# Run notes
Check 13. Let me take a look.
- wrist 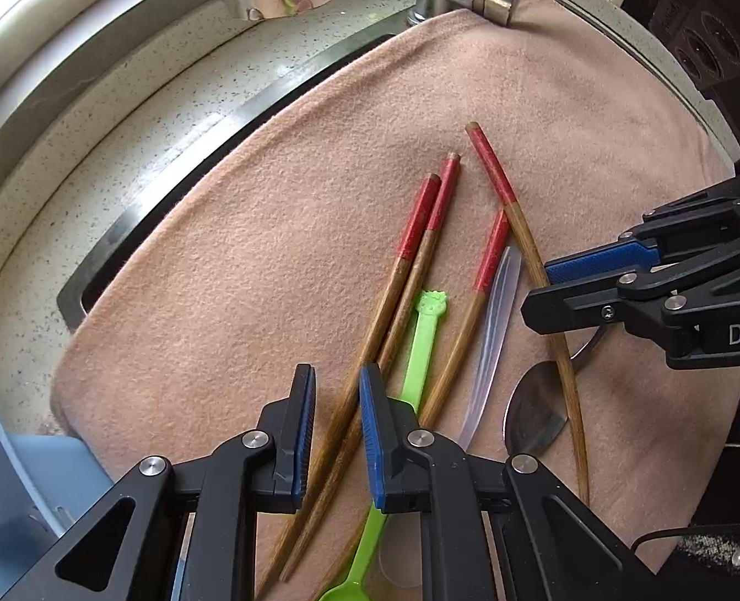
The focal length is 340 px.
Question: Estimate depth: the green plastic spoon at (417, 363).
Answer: 13.1 cm

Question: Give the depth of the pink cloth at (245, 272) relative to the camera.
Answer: 13.8 cm

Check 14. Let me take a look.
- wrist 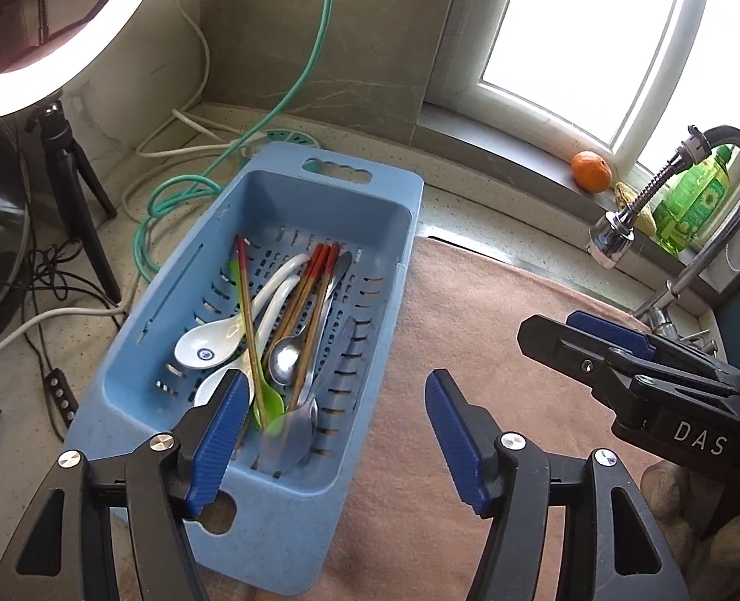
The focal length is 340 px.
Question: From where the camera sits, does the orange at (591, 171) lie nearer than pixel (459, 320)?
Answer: no

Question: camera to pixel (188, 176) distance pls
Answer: 26.4 cm

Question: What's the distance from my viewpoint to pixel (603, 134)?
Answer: 46.8 cm

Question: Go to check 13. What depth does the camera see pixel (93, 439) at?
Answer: 11.6 cm

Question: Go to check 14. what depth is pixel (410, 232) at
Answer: 28.9 cm

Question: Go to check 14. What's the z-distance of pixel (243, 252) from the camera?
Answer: 30.8 cm

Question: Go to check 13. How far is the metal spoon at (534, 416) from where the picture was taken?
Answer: 12.9 cm

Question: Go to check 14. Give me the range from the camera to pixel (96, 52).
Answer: 14.3 cm

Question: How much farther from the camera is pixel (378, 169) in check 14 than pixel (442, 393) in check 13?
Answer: 21.0 cm

